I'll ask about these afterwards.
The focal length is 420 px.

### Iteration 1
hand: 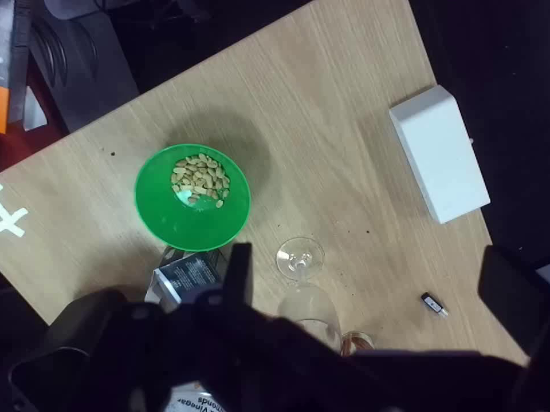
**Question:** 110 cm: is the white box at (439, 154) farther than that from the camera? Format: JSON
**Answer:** {"estimate": false}

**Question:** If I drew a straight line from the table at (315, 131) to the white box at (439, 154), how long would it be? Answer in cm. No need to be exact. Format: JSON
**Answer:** {"estimate_cm": 17}


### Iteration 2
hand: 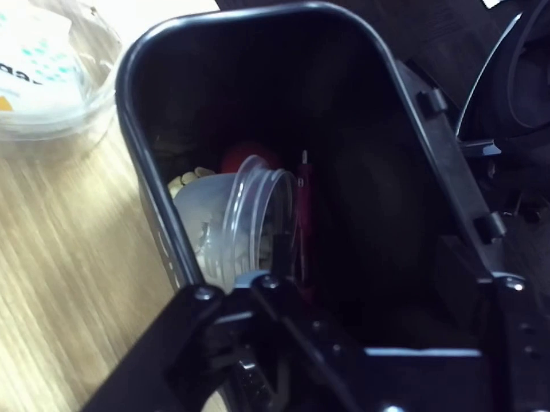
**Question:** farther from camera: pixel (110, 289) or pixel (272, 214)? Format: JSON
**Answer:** {"estimate": "pixel (110, 289)"}

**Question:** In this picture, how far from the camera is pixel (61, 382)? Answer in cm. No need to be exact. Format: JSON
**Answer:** {"estimate_cm": 27}

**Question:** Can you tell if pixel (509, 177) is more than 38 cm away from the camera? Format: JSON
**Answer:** {"estimate": true}


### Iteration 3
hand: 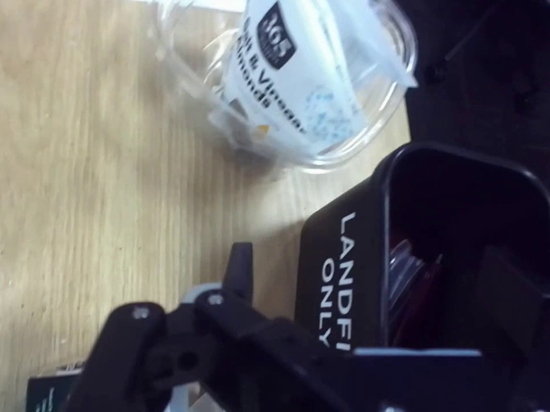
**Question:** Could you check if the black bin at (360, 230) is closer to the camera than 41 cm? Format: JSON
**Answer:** {"estimate": true}

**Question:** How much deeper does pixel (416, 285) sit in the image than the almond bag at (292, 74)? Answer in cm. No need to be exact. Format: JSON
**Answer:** {"estimate_cm": 6}

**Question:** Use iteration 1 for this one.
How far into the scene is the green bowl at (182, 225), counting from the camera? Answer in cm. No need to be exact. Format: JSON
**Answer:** {"estimate_cm": 61}

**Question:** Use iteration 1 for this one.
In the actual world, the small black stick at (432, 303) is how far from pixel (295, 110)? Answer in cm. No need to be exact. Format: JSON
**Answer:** {"estimate_cm": 38}

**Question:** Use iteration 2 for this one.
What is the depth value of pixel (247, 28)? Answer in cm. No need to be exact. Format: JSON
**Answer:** {"estimate_cm": 18}

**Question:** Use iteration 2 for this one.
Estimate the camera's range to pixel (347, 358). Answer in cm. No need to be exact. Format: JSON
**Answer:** {"estimate_cm": 8}

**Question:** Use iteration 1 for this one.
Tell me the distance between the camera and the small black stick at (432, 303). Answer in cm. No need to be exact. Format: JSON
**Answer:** {"estimate_cm": 68}

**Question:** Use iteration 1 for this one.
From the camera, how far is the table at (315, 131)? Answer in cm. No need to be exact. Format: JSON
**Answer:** {"estimate_cm": 60}

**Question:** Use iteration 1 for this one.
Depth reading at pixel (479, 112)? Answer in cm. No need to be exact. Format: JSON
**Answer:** {"estimate_cm": 126}

